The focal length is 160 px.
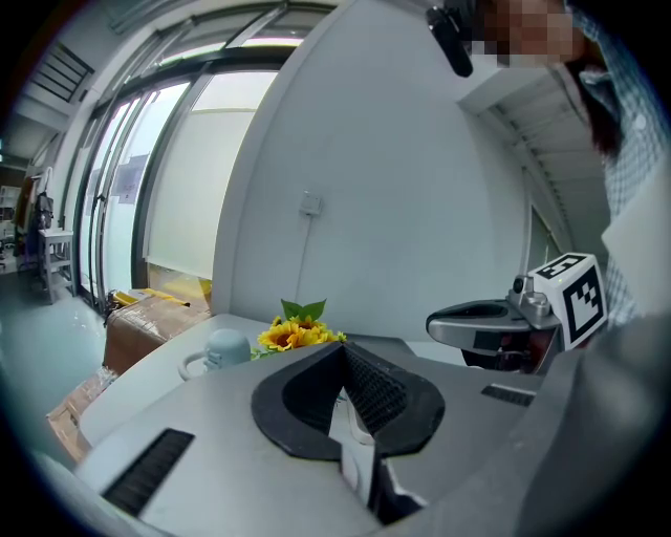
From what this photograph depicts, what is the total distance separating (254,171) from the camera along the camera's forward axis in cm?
56.6

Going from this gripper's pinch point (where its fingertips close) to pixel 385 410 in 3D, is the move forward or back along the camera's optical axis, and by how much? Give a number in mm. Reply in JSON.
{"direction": "back", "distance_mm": 51}

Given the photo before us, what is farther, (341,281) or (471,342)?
(341,281)

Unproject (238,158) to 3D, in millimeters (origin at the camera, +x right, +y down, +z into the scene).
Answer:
(-422, -456, 531)

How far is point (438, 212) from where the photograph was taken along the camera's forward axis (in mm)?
728

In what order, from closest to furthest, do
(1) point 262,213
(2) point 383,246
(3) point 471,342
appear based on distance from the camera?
1. (3) point 471,342
2. (1) point 262,213
3. (2) point 383,246

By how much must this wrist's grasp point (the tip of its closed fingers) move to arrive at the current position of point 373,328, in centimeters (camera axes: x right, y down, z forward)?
(17.0, 25.9, 63.7)

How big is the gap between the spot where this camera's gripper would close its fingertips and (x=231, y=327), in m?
0.562

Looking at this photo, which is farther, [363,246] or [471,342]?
[363,246]

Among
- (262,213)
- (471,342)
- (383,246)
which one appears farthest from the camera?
(383,246)

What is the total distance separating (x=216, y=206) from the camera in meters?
0.827

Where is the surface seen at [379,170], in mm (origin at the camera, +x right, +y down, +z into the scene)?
(189, -440, 651)

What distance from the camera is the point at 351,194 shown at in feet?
2.127

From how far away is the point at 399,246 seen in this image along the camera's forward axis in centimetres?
71.5

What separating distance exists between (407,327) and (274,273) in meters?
0.725

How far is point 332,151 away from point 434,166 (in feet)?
1.805

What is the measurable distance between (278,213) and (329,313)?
48.6 centimetres

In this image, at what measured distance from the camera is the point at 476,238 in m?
0.801

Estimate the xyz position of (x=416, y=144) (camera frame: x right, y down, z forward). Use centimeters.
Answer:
(41.4, -64.3, 66.0)

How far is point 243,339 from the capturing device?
194mm

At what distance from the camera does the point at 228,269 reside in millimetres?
585

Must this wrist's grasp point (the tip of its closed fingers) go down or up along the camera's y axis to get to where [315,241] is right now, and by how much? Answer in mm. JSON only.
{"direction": "up", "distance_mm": 156}

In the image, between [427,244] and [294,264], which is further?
[427,244]

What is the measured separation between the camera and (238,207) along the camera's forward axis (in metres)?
0.564

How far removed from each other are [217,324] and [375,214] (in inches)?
30.40

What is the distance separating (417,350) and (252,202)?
92.6cm

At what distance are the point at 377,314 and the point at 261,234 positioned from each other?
64.0cm
